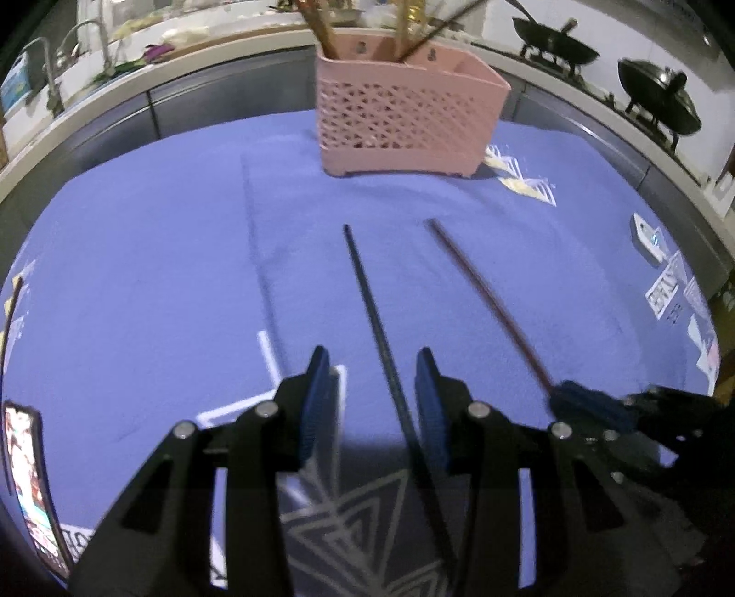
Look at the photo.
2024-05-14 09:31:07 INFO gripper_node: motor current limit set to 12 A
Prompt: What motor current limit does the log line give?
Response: The motor current limit is 12 A.

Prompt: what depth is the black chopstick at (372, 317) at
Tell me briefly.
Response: 16.1 cm, roughly.

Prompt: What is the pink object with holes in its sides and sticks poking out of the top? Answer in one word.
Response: Basket

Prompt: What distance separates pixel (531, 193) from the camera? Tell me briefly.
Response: The depth is 26.5 cm.

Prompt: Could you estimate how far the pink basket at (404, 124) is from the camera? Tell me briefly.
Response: Looks like 20.2 cm.

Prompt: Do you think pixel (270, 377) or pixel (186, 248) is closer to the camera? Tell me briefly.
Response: That's pixel (270, 377).

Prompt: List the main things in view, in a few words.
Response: Gripper, thin dark sticks, pink basket, blue tablecloth, phone, pans, taps

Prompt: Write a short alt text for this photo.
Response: A robot gripper reaches over a blue-covered table in a kitchen, with thin dark sticks lying on the cloth.

